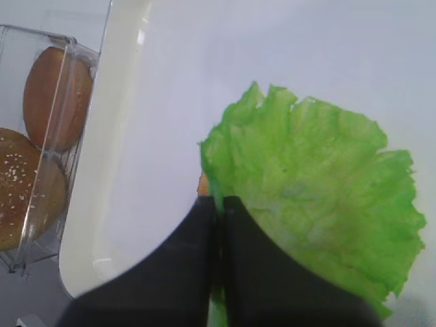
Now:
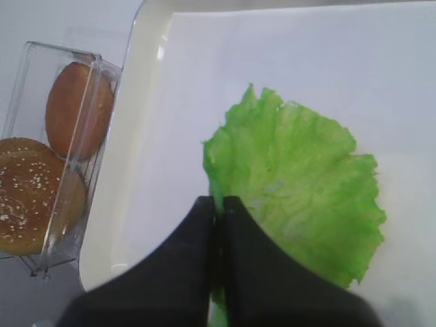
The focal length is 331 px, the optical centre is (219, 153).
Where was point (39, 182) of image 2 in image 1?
[15, 174]
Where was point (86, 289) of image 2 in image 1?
[67, 288]
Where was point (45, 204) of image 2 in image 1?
[21, 197]
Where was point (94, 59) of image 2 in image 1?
[68, 43]
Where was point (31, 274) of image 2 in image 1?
[10, 271]
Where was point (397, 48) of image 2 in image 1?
[391, 29]
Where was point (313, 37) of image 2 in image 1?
[301, 19]
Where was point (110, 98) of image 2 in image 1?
[89, 85]
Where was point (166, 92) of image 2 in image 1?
[148, 79]
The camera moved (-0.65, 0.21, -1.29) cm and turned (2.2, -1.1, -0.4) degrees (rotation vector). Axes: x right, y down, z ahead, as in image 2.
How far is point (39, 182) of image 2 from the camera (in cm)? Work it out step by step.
Match in image 1: (15, 174)
Lens distortion: small
Without the rotation = (15, 174) rotated by (-2.2, 1.1, 0.4) degrees = (23, 185)
Shift in x = 23 − 39 = -16 px
Pixels from centre = 23 − 219 = -196 px
Depth = (focal length × move right − pixels from centre × move ahead) / shift = (331 × (-0.65) − (-196) × (-1.29)) / (-16) = (-215.15 − 252.84) / (-16) = -467.99 / (-16) = 29.2 cm
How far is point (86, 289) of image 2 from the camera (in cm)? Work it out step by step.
Match in image 1: (67, 288)
Lens distortion: small
Without the rotation = (67, 288) rotated by (-2.2, 1.1, 0.4) degrees = (71, 301)
Shift in x = 71 − 86 = -15 px
Pixels from centre = 71 − 219 = -148 px
Depth = (focal length × move right − pixels from centre × move ahead) / shift = (331 × (-0.65) − (-148) × (-1.29)) / (-15) = (-215.15 − 190.92) / (-15) = -406.07 / (-15) = 27.1 cm
